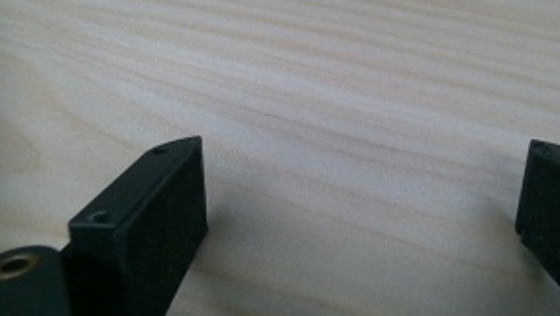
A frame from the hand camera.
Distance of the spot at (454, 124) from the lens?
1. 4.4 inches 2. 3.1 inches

1

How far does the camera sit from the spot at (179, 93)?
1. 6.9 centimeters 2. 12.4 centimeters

2

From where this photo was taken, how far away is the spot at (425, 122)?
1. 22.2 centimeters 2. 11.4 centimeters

2

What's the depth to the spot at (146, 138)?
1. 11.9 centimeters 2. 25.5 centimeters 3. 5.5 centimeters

1

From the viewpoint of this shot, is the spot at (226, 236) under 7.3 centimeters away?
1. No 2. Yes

1

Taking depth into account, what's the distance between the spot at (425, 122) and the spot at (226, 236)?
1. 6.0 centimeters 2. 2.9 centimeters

1

